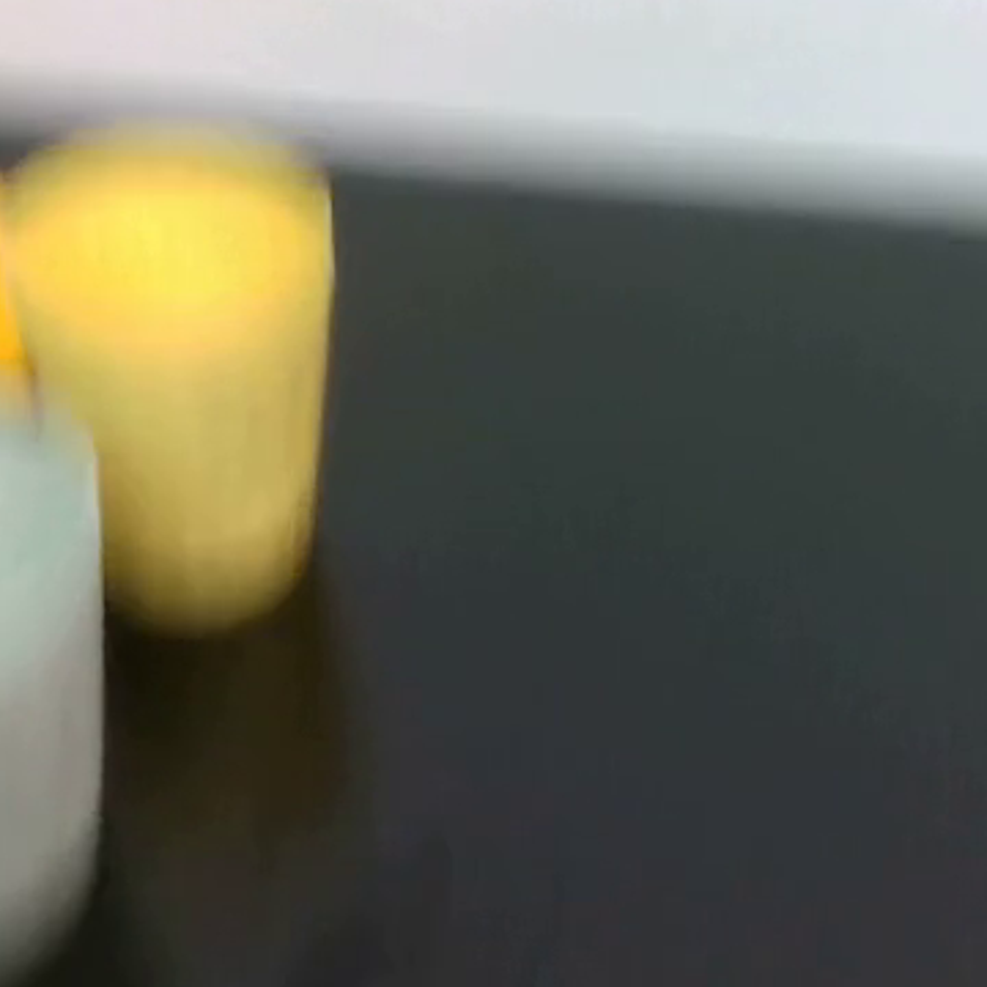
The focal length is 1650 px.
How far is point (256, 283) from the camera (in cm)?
49.9
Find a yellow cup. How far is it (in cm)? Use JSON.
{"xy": [165, 250], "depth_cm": 50.1}
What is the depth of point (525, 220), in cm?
65.4
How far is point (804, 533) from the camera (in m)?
0.52
